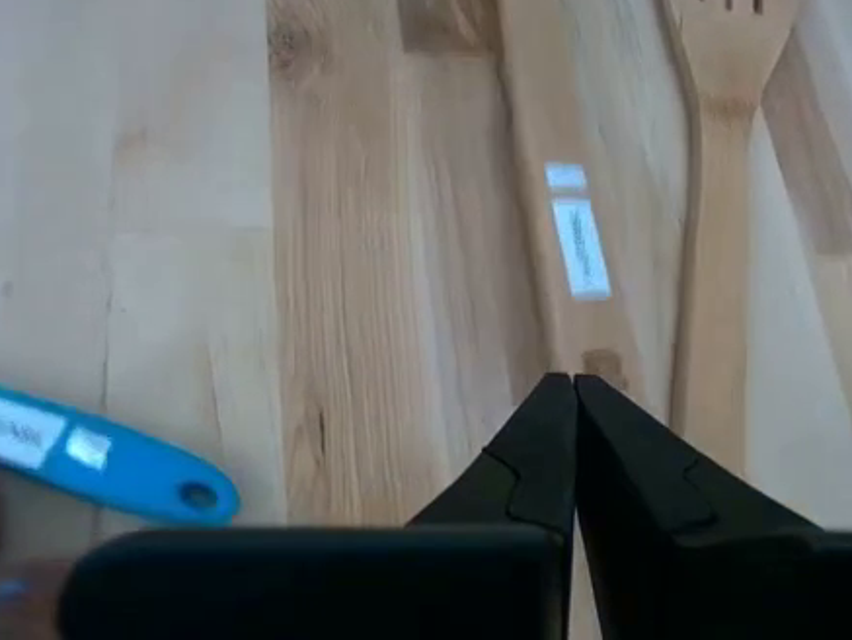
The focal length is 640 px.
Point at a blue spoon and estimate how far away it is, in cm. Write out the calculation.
Position in the image: (55, 443)
Edge pixels: (46, 482), (73, 409)
Span in the image = √((73 − 46)² + (482 − 409)²) = 78 px
True span ≈ 1.7 cm
Distance = focal length × true span / span in the image = 640 × 1.7 / 78 = 13.9 cm
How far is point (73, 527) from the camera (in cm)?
15.3
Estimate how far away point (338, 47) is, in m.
0.21
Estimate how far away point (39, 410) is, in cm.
14.9
